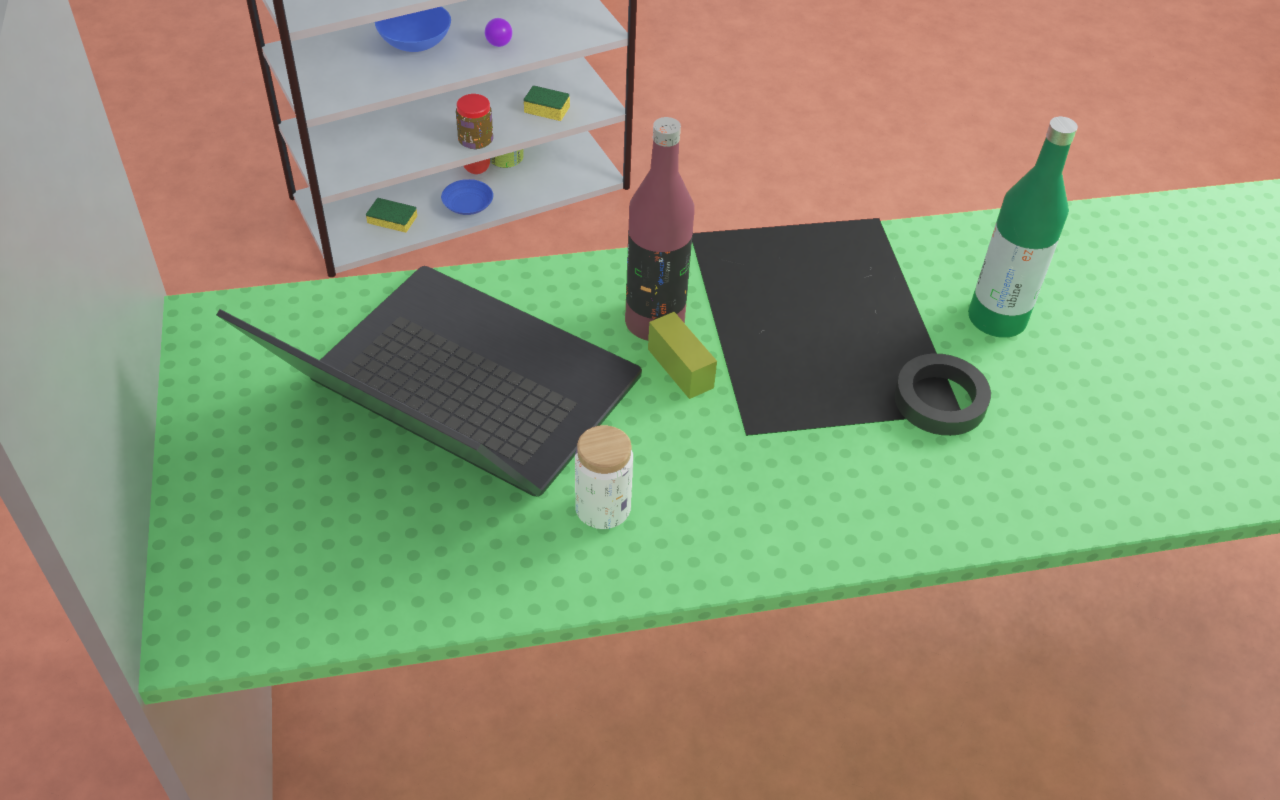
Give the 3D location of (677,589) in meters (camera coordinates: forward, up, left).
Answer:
(1.372, -0.201, -0.040)

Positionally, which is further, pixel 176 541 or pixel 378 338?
pixel 378 338

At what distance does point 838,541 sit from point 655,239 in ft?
1.312

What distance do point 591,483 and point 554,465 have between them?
0.115 meters

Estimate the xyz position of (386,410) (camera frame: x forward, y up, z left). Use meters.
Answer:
(1.381, -0.011, 0.271)

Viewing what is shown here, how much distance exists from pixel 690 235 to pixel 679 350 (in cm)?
13.7

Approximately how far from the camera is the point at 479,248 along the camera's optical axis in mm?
2820

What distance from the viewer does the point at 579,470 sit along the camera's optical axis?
1.357m

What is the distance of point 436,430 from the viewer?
126.9 centimetres

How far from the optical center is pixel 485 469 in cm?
146.2

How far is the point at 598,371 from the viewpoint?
1.558 meters

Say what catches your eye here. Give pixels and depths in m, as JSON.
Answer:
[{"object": "laptop", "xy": [470, 377], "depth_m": 1.544}, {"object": "jar", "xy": [603, 477], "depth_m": 1.347}]

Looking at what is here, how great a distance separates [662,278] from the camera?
153.0 centimetres

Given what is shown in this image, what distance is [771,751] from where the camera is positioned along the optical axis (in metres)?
2.064

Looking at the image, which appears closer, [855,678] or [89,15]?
[855,678]

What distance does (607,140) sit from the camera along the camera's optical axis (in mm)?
3087

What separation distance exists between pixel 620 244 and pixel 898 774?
1.311 m

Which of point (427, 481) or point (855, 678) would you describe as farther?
point (855, 678)
